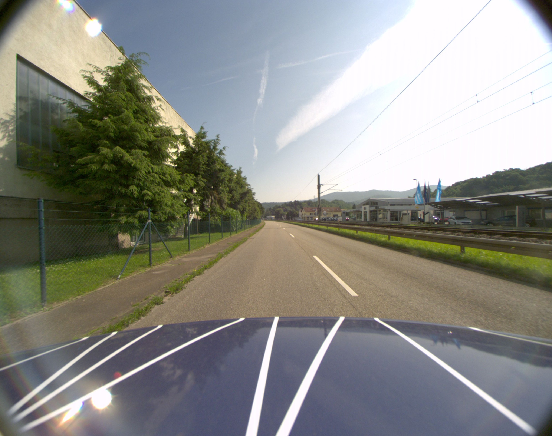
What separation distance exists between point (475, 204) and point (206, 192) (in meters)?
34.1

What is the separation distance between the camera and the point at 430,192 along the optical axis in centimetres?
3561

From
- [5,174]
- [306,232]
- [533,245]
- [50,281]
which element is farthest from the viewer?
[306,232]

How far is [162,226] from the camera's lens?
8.70m

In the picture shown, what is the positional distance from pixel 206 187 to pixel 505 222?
33114mm

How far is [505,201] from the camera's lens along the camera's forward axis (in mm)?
23614

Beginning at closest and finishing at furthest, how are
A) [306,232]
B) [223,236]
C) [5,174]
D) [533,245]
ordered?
[5,174] < [533,245] < [223,236] < [306,232]

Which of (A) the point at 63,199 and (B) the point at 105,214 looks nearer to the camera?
(B) the point at 105,214

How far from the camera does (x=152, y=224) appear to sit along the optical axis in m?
8.59

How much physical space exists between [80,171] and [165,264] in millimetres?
4892

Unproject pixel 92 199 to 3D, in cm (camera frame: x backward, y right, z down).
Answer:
(-885, -841, -94)

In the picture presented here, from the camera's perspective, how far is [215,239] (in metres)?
14.0

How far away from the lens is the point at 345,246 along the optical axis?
1071 centimetres

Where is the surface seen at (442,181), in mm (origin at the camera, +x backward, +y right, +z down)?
(-34232, 29159, -6891)

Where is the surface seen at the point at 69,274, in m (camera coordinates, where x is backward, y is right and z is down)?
(-5.73, -6.13, 1.60)

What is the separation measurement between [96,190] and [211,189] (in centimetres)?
918

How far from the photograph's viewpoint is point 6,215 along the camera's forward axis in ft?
20.8

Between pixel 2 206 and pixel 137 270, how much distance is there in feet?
16.4

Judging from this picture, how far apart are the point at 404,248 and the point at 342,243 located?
12.6 ft

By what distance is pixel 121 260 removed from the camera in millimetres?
7600

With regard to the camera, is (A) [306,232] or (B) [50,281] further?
(A) [306,232]

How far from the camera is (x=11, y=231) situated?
6.54 meters
